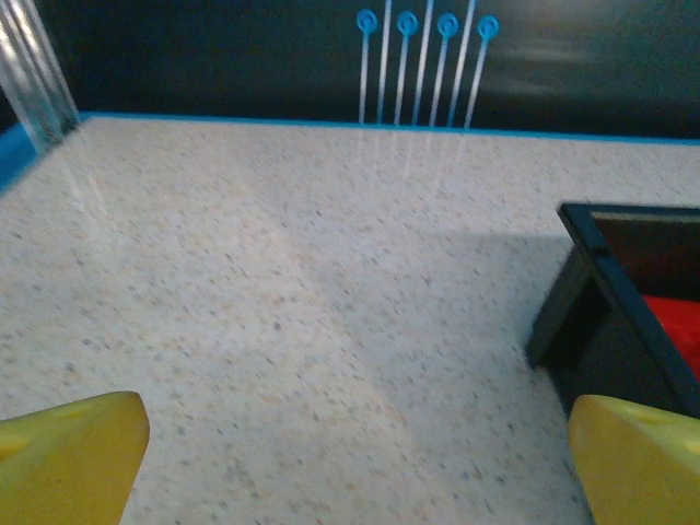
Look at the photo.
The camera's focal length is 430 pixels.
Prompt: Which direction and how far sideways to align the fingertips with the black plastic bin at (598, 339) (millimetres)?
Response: 99 to the right

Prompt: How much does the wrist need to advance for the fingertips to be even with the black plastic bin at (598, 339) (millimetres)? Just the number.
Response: 73

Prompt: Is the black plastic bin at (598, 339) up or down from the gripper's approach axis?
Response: down

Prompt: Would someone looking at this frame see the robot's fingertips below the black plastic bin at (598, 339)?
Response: yes

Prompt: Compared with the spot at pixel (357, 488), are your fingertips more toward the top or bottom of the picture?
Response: top

